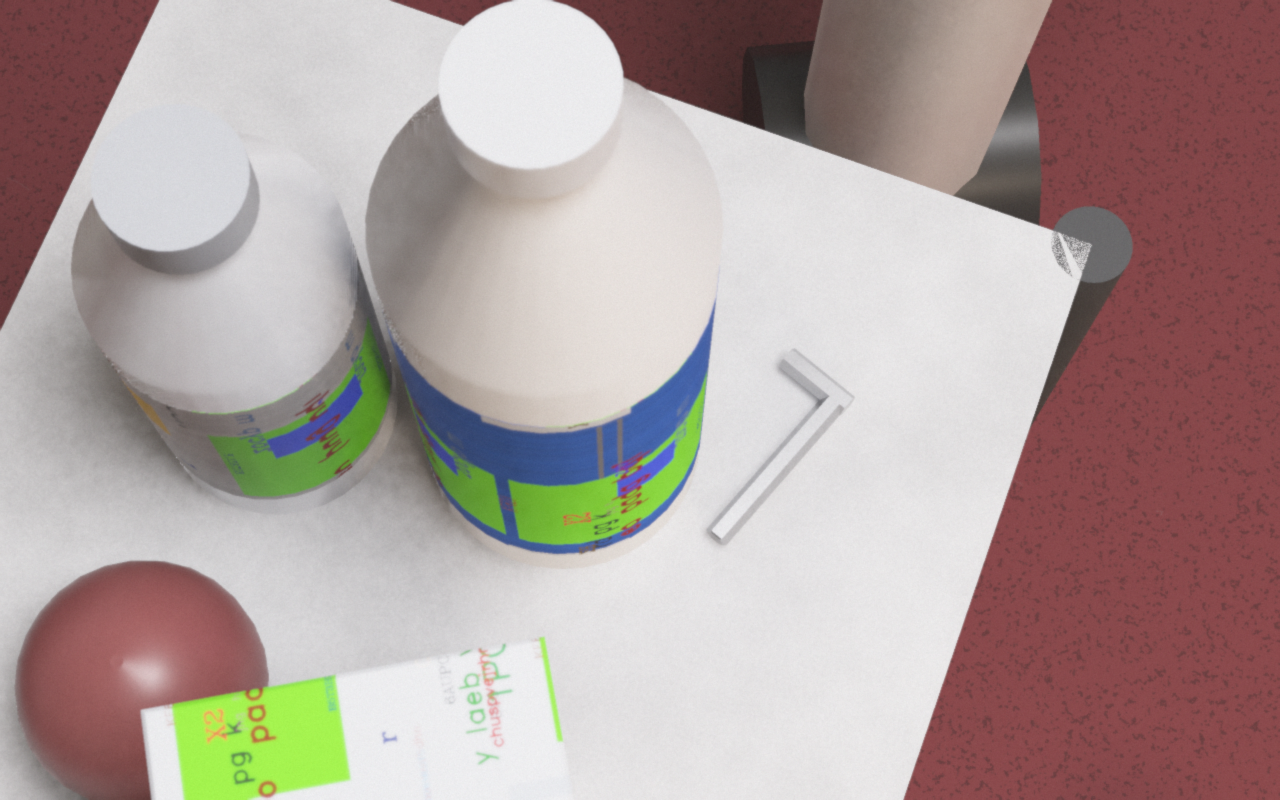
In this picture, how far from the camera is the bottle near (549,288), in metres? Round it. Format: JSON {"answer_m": 0.41}
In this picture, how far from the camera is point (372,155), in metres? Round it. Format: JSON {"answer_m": 0.60}
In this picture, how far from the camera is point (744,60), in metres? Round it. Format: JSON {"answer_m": 1.00}
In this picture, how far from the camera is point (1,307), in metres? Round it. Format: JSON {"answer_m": 1.09}
